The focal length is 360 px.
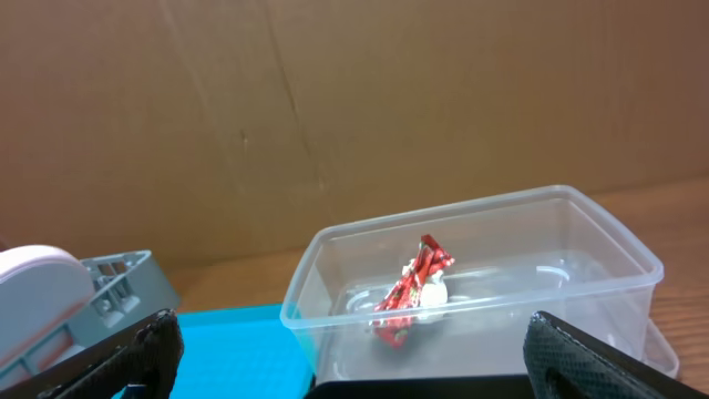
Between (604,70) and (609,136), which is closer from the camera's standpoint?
(604,70)

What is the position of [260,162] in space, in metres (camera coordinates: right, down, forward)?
(-0.158, -0.062, 0.628)

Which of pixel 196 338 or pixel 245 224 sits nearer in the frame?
pixel 196 338

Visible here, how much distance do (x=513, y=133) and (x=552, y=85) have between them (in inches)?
3.34

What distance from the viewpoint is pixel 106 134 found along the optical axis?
645 millimetres

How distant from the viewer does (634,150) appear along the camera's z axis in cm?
55.4

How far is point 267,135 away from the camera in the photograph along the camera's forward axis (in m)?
0.607

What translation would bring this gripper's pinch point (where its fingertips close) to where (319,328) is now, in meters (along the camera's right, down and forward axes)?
(-0.027, 0.078, 0.217)

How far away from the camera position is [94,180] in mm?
688

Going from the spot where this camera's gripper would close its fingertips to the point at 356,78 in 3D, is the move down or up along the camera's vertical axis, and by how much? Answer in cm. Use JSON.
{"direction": "up", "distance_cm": 22.0}

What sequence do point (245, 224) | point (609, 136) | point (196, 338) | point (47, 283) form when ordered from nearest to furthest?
point (47, 283) → point (196, 338) → point (609, 136) → point (245, 224)

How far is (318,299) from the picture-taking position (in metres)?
0.420

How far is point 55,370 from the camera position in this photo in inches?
2.45

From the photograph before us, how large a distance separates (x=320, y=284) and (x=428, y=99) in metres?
0.323

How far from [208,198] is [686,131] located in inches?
31.03

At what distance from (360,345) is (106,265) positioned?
52.8 cm

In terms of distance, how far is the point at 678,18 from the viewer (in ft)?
1.576

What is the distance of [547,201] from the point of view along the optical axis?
1.377 ft

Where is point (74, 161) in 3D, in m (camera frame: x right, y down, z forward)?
(-0.527, -0.070, 0.678)

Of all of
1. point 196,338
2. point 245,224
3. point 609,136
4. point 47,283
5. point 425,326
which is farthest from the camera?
point 245,224

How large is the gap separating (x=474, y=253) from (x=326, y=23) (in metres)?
0.387

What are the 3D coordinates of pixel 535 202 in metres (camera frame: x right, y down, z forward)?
(0.218, 0.005, 0.423)

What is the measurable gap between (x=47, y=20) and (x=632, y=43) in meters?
0.887

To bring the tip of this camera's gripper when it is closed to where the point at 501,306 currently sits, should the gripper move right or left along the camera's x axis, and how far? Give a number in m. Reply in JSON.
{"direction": "right", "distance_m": 0.116}

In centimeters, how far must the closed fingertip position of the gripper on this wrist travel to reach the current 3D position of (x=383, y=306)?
31.0

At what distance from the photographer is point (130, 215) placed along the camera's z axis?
27.99 inches

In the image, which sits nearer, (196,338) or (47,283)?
(47,283)
